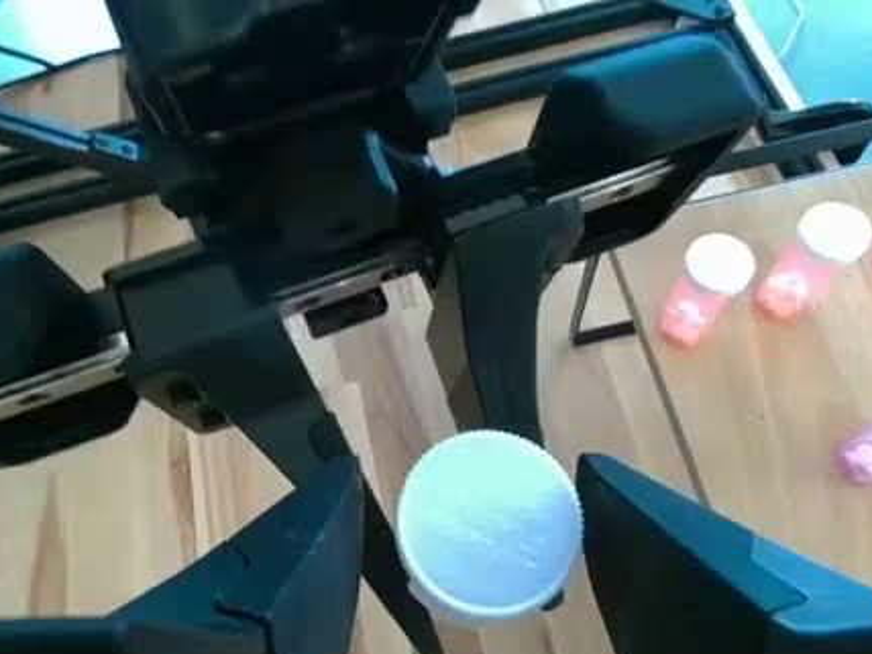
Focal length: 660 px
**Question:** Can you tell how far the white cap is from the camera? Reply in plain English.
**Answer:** The white cap lies at roughly 94 mm from the camera.

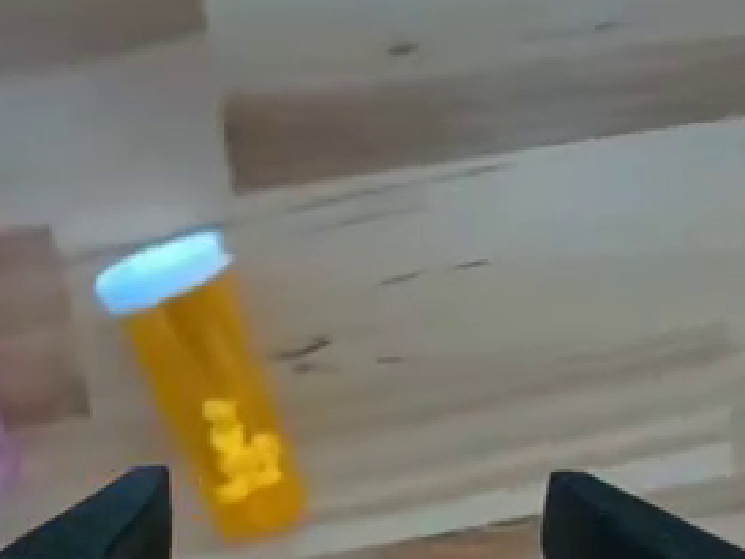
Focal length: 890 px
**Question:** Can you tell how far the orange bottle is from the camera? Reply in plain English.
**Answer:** The orange bottle lies at roughly 196 mm from the camera.

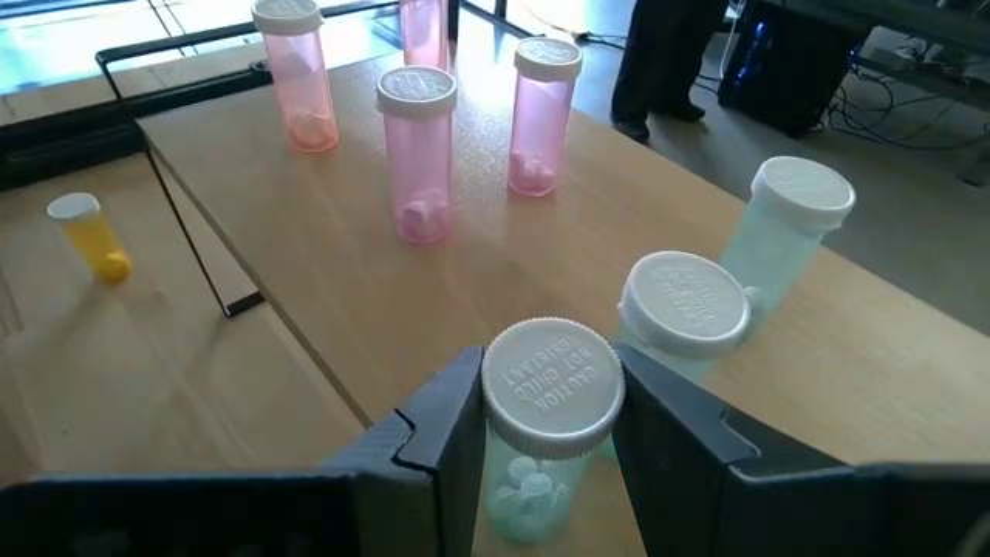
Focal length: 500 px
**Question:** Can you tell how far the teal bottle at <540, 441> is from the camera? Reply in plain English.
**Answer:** The teal bottle at <540, 441> lies at roughly 82 mm from the camera.

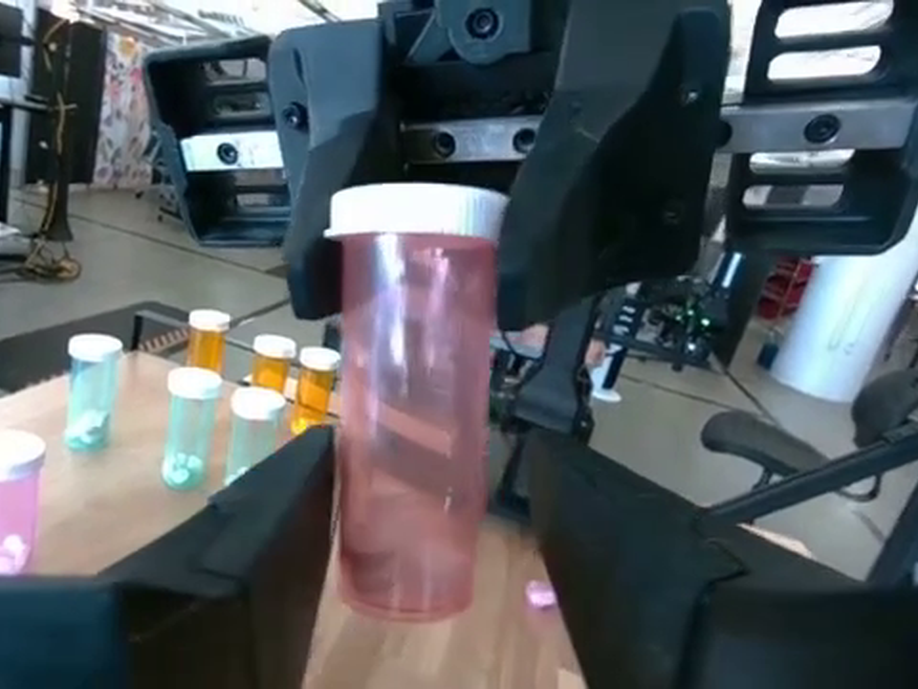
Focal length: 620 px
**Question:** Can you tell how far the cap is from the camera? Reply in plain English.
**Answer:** The cap lies at roughly 95 mm from the camera.

